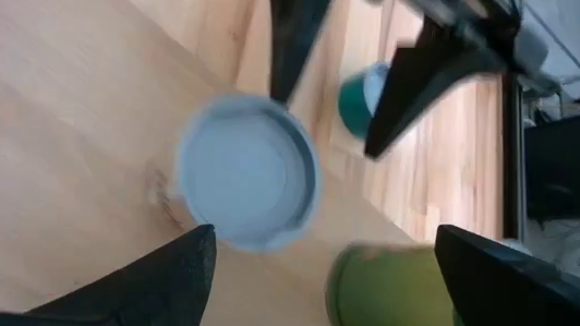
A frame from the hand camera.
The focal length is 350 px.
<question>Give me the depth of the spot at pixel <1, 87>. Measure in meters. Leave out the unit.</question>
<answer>0.15</answer>
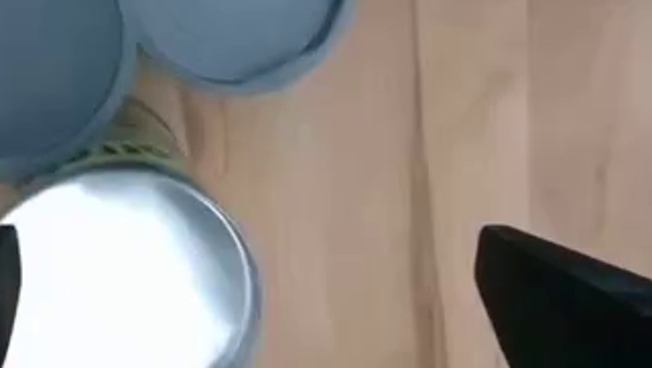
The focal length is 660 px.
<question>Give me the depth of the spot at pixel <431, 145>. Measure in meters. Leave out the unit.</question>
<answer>0.27</answer>
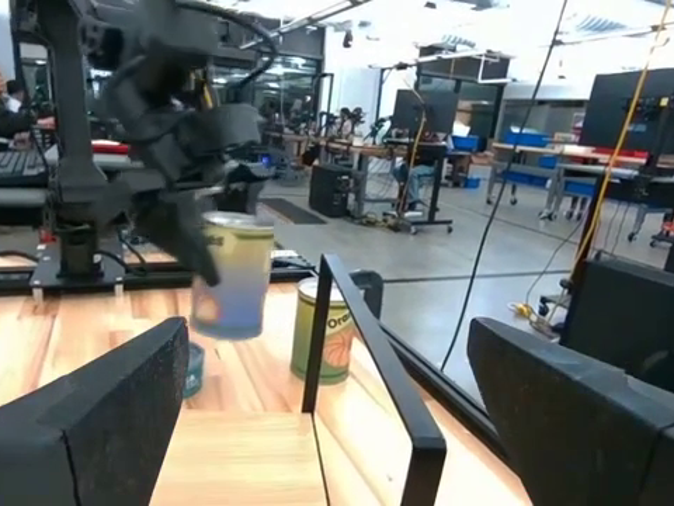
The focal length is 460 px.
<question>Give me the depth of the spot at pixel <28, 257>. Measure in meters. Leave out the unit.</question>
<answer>0.71</answer>
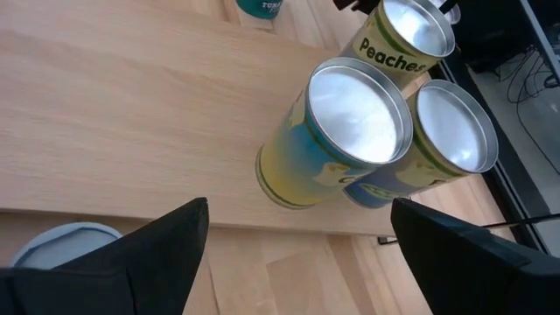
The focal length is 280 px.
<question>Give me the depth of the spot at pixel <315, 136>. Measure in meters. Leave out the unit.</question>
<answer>0.15</answer>
